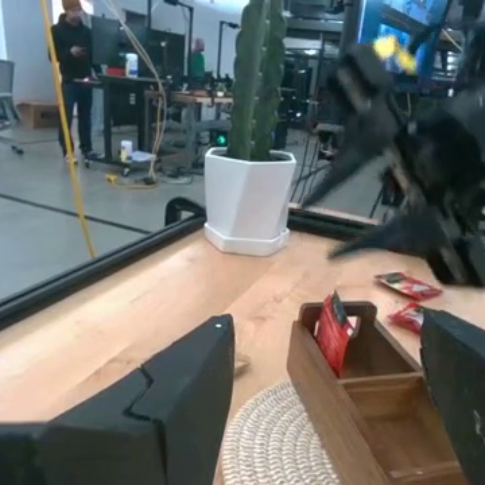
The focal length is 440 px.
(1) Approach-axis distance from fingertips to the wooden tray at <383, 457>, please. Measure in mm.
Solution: approximately 93 mm
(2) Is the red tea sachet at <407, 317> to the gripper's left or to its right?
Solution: right
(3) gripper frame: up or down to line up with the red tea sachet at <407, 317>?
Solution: down
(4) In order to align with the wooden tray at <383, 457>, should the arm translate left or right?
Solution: right
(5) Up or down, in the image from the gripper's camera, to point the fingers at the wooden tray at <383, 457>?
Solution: down
